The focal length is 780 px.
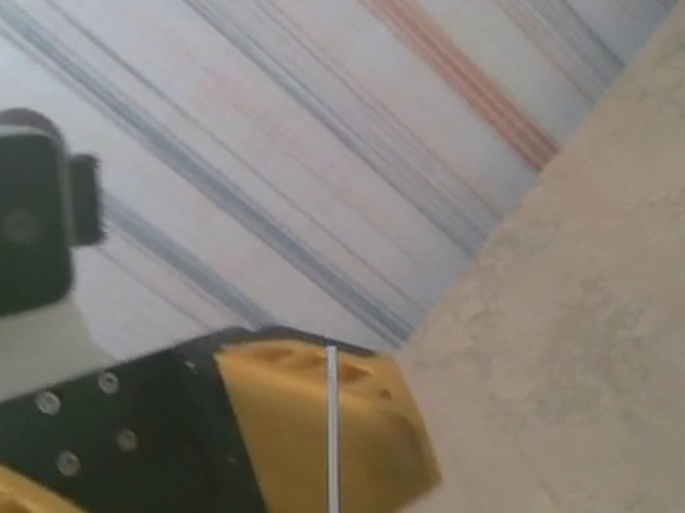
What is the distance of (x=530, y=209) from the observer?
26.43 inches

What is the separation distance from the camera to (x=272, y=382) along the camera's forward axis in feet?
0.566

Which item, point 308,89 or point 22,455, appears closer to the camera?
point 22,455

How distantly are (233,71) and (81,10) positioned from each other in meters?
0.130

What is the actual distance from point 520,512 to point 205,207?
376 mm

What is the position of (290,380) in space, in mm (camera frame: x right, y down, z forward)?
(-11, 27, 169)

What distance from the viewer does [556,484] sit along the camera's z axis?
1.476 feet

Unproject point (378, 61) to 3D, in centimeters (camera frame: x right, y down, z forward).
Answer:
(3.3, -17.5, 70.3)

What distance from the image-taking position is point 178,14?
64.6 cm

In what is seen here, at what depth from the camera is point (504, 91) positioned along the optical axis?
742 mm

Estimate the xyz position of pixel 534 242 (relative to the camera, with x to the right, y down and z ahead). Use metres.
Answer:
(0.157, -0.011, 0.636)

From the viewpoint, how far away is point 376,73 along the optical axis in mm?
705

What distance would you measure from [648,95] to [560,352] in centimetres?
25.5

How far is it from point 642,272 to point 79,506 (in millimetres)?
426

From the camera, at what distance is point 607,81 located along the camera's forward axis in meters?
0.767

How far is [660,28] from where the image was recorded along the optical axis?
70.0 cm

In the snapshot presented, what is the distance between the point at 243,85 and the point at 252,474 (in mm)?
531

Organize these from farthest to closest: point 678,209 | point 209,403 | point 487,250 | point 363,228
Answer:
point 363,228 → point 487,250 → point 678,209 → point 209,403

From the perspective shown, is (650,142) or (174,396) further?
(650,142)

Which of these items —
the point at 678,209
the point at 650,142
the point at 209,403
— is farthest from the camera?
the point at 650,142

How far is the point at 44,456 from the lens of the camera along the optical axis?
17.0 cm

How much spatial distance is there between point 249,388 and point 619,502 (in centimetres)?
30.1

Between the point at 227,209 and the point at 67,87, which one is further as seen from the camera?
the point at 227,209
